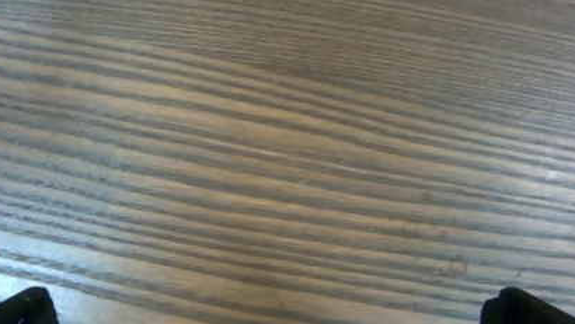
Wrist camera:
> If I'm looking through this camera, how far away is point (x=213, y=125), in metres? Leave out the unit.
0.195
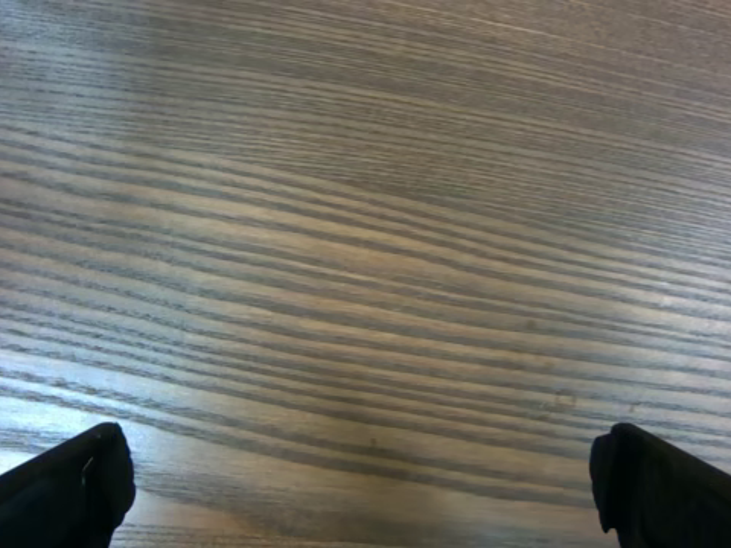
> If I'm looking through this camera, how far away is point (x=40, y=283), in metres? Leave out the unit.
0.187
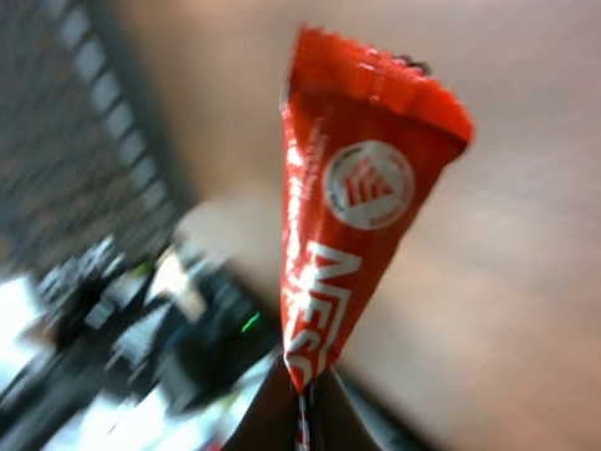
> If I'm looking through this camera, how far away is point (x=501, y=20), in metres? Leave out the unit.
0.129
